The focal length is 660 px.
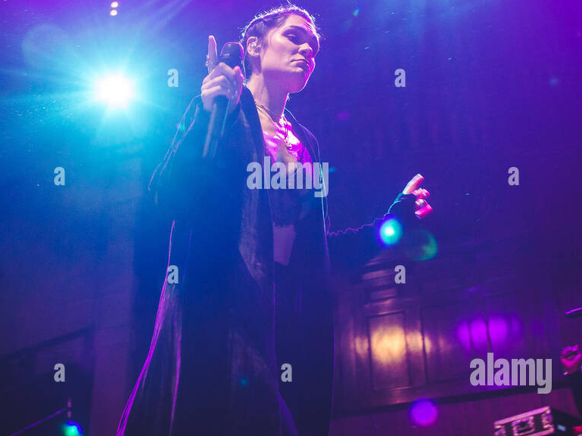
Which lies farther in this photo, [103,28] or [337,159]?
[337,159]

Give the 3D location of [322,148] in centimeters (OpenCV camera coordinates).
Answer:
(32, -73, 694)

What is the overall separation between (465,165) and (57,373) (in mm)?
4473

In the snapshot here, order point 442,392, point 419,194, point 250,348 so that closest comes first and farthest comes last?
point 250,348 < point 419,194 < point 442,392

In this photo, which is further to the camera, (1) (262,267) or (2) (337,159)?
(2) (337,159)

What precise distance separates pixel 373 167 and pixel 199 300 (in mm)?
4858

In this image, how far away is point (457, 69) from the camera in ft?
22.9

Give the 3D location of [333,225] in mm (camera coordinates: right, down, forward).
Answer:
(437, 78, 6867)

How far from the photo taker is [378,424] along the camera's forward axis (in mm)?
6150

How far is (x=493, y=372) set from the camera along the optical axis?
618 centimetres

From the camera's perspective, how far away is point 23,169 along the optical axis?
19.0ft

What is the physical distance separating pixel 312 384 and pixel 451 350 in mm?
4002

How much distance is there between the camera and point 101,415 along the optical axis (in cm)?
647

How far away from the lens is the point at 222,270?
2.33 meters

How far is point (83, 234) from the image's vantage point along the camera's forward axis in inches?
272

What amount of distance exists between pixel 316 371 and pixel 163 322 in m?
0.63

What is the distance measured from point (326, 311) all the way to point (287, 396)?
0.36m

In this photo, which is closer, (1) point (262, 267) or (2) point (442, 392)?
(1) point (262, 267)

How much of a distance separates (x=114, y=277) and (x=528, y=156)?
4.36 m

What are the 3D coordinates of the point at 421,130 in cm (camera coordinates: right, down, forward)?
(137, -92, 700)

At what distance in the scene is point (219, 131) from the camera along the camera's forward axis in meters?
2.34

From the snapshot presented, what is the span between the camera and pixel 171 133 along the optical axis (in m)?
5.06

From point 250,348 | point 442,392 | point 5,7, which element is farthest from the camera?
point 442,392
